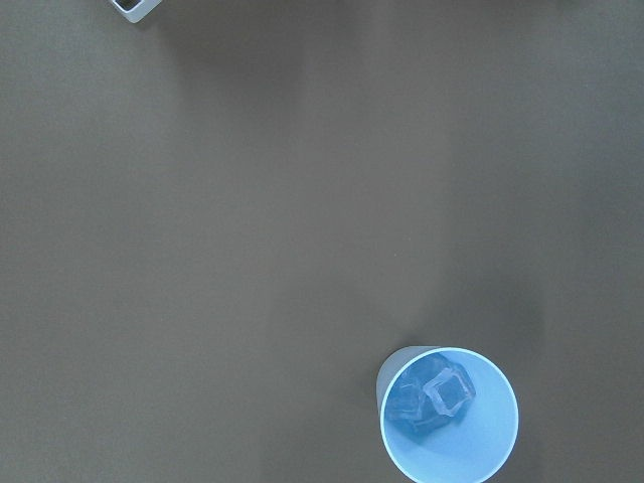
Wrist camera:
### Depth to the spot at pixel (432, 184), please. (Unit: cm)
Approximately 35.2 cm.

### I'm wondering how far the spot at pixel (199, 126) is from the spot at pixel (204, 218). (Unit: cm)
Approximately 7.0 cm.

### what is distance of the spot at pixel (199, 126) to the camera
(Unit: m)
Approximately 0.348 m.

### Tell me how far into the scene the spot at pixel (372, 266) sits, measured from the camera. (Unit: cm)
Approximately 34.4 cm.

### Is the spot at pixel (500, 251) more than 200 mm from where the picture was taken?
Yes.

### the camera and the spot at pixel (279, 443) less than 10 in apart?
No.

